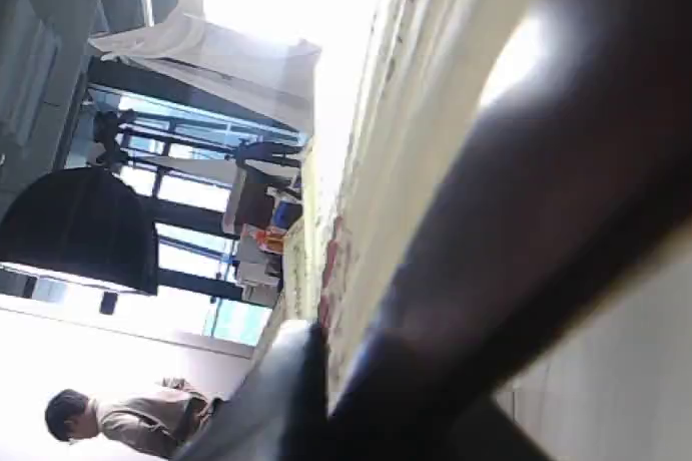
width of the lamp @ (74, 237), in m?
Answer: Something like 0.630 metres.
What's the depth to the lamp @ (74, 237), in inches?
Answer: Estimated at 146.6 inches.
